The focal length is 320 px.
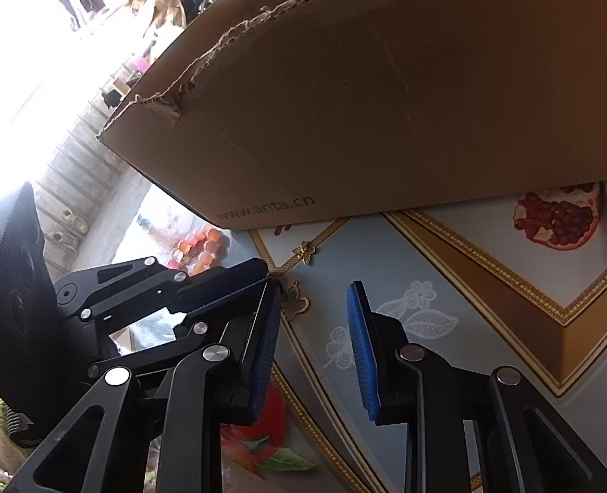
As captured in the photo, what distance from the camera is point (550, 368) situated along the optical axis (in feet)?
0.31

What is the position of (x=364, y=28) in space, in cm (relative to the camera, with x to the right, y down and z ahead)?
(1.7, -6.2, 7.6)

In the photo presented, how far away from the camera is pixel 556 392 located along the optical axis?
8.7 centimetres

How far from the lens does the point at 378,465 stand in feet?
0.38

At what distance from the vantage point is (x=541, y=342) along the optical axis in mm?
101

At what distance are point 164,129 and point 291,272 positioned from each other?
109 millimetres

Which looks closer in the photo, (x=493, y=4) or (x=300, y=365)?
(x=493, y=4)

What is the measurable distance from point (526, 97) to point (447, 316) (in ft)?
0.32

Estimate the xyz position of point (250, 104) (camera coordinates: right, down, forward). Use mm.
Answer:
(-21, -55, 115)

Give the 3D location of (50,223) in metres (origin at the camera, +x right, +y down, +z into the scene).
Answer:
(-1.740, -0.107, 1.697)

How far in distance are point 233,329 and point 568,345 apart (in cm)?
12.9

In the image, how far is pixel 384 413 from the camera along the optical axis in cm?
7.0

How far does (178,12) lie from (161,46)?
0.32 metres

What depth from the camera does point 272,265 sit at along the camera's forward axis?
206 mm

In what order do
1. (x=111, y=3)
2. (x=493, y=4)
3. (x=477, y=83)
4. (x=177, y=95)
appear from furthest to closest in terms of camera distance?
(x=111, y=3) → (x=177, y=95) → (x=477, y=83) → (x=493, y=4)

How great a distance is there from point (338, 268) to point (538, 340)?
0.362 ft

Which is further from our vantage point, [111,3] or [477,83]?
[111,3]

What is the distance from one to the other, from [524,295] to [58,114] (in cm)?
248.9

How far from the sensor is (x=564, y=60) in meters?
0.06

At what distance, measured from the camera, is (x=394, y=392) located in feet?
0.24

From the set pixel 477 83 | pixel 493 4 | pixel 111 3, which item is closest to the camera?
pixel 493 4

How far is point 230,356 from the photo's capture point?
0.263 ft

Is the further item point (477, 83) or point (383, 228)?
point (383, 228)
